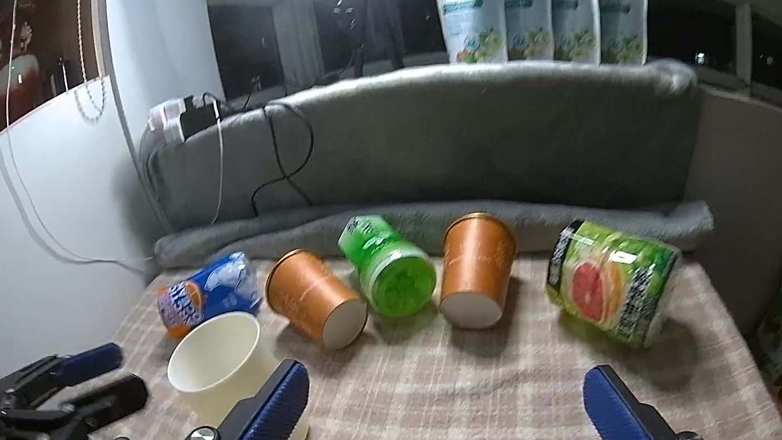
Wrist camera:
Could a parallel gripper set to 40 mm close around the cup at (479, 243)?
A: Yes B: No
B
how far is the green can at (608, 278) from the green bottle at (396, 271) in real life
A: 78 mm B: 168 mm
B
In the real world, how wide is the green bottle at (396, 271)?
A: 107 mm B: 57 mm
B
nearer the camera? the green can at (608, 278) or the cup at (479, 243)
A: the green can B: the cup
A
